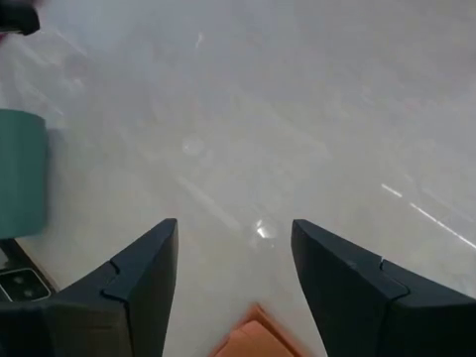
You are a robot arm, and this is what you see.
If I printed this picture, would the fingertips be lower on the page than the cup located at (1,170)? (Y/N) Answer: Y.
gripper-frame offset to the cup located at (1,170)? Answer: 22.3 centimetres left, 5.0 centimetres down and 20.7 centimetres forward.
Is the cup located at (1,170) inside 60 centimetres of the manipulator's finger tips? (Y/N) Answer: Y.
